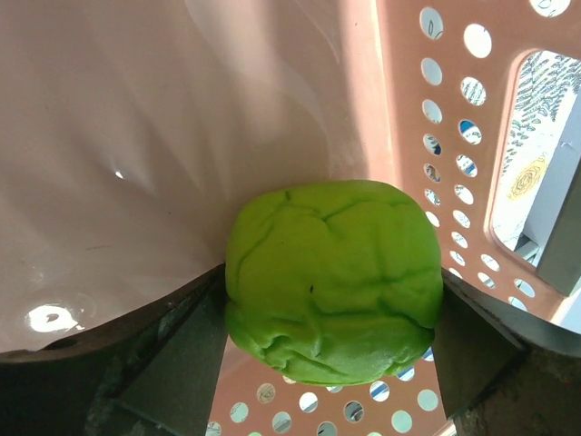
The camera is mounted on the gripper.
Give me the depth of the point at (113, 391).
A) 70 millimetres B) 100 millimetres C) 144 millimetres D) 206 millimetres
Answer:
A) 70 millimetres
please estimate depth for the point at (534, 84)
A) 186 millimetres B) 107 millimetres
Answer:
A) 186 millimetres
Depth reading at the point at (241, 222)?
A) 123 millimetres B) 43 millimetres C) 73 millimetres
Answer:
A) 123 millimetres
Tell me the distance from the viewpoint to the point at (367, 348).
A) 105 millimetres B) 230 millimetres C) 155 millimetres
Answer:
A) 105 millimetres
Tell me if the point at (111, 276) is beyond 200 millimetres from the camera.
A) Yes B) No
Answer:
B) No
